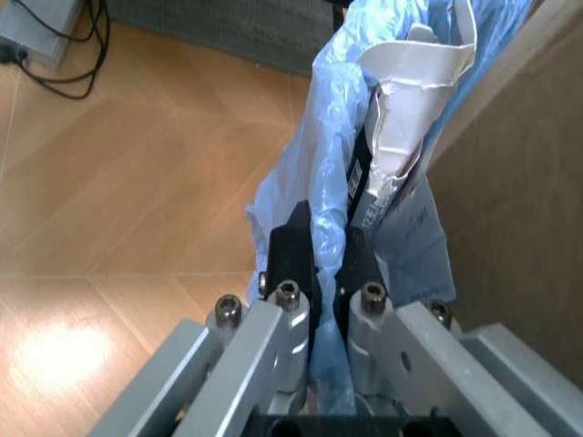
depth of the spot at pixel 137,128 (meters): 0.907
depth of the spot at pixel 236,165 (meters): 1.009
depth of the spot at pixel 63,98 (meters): 0.845
